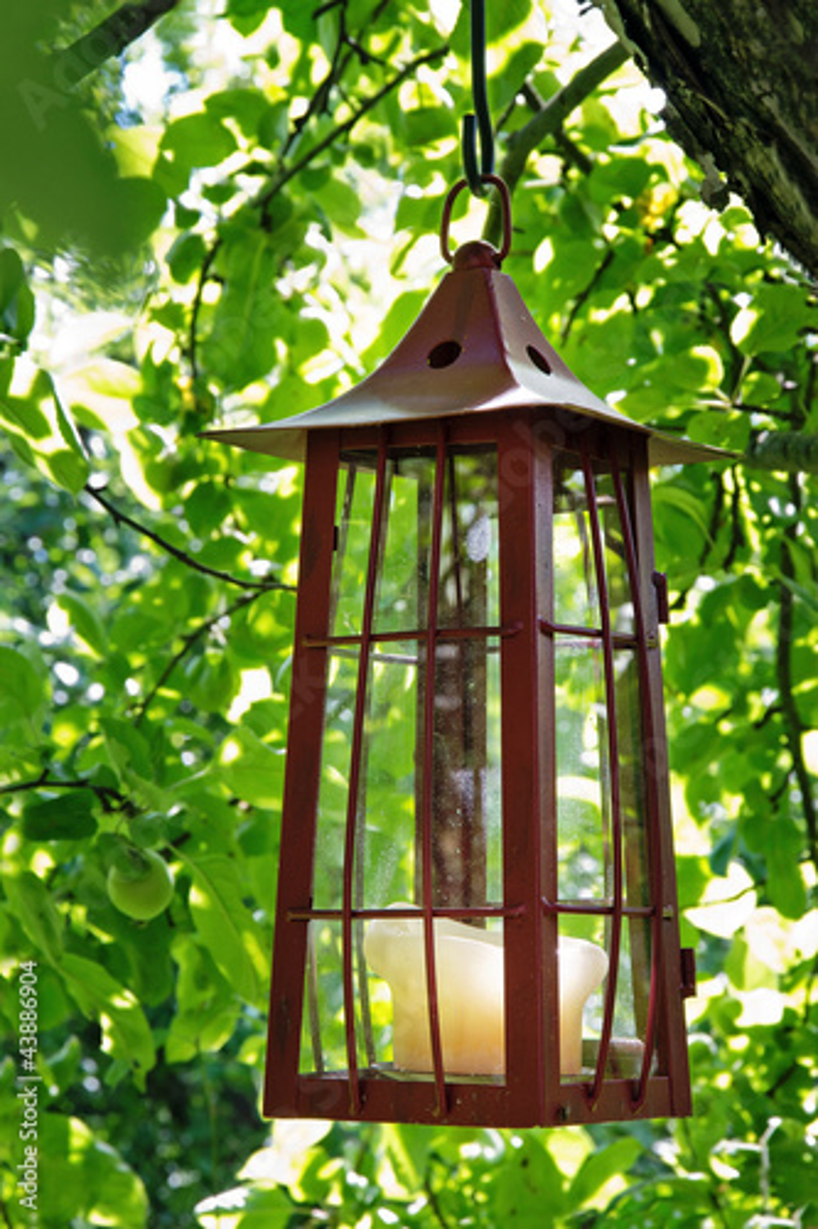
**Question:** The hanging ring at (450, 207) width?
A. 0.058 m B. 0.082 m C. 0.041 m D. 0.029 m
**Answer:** D.

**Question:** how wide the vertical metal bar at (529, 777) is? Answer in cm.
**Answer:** 1.6 cm

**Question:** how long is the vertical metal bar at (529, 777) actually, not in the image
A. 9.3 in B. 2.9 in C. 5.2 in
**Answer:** A.

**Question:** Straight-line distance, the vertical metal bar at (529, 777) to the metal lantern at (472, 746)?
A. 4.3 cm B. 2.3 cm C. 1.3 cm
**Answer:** A.

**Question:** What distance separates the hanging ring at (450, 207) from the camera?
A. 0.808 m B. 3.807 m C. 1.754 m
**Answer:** A.

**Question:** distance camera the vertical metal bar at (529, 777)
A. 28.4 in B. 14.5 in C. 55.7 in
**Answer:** A.

